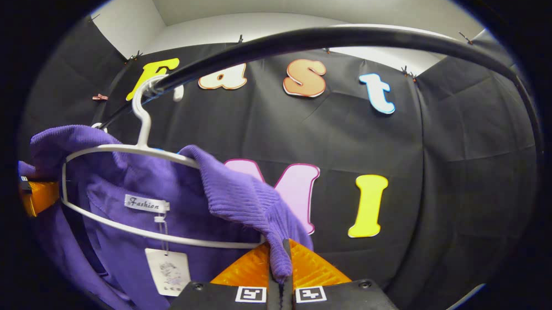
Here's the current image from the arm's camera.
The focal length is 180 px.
The point at 302,172 lies at roughly 63 centimetres from the camera.
Depth-wise, the point at 197,57 exceeds the point at 324,46 by 65 centimetres.
The scene depth at the point at 296,76 is 73 centimetres.
The z-distance from the camera to the point at 418,147 is 69 centimetres.
The point at 354,54 lies at roughly 83 centimetres from the camera.
The distance of the point at 141,209 from the point at 302,172 is about 55 centimetres.
The depth of the point at 141,209 is 14 centimetres.
Taking depth into account, the point at 354,54 and the point at 418,147 are 71 centimetres apart.
